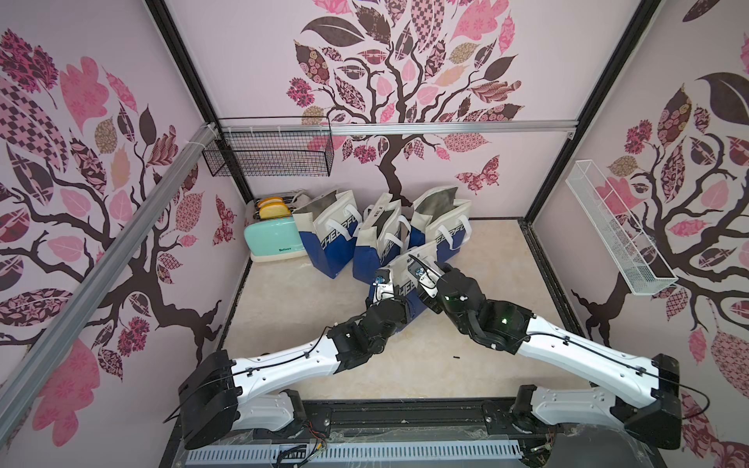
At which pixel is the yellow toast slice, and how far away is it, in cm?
(271, 210), 99.7 cm
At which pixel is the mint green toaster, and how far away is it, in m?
(266, 239), 0.997 m
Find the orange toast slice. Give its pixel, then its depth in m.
(266, 200), 1.026 m
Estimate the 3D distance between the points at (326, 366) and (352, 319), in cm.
11.6
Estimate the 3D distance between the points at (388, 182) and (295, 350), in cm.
79.8
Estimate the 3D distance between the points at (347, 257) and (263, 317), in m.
0.348
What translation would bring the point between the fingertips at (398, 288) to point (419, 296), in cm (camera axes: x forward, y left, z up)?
-12.5, -4.2, 0.0
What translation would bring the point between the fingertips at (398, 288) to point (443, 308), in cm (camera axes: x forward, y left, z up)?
-17.9, -8.4, -1.5
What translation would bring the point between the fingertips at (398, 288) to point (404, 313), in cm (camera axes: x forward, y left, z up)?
-19.8, -0.1, -2.1
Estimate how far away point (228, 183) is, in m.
1.066
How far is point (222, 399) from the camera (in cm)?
40.1
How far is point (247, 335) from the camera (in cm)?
91.7
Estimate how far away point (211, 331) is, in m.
0.928
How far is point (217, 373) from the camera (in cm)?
46.7
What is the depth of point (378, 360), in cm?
86.5
